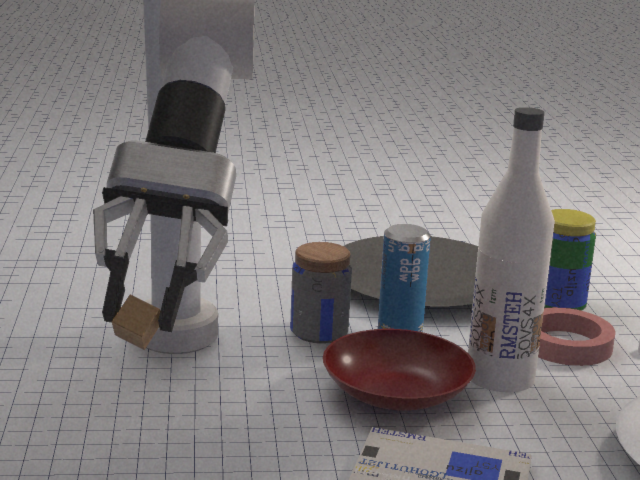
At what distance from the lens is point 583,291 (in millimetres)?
1411

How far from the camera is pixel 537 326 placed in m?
1.209

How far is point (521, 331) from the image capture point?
1198 mm

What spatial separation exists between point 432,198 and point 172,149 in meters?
0.971

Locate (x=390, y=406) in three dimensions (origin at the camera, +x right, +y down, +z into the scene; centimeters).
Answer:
(7.1, 16.7, 114.1)

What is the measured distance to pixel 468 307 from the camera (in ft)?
4.692

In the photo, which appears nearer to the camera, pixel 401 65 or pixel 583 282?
pixel 583 282

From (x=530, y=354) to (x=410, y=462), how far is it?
0.742 feet

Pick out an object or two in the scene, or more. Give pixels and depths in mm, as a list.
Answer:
- bottle (512,267): 1172 mm

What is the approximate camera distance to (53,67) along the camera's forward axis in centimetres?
260.9

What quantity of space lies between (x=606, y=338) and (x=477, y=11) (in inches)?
97.50

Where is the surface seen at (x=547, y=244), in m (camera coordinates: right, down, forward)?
(0.236, 0.005, 1.176)

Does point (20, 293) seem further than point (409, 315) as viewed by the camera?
Yes

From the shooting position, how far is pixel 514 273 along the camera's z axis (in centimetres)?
117.4

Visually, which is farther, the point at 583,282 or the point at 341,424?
the point at 583,282

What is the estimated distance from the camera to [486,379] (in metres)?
1.224

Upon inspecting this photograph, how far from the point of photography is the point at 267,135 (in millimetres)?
2143

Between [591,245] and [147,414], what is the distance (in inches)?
23.16
